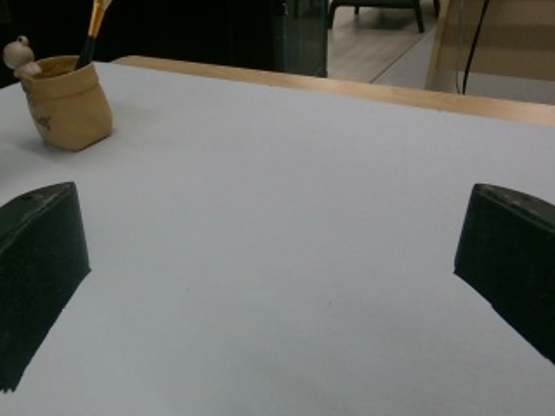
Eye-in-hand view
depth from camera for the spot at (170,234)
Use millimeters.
Maybe 267 millimeters.

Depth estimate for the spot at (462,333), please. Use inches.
7.7 inches.

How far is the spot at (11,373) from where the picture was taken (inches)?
Close to 2.4 inches.

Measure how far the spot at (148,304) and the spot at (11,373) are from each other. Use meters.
0.164 meters

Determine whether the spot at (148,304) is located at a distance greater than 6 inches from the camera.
yes

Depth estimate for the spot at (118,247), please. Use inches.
It's about 10.2 inches away.

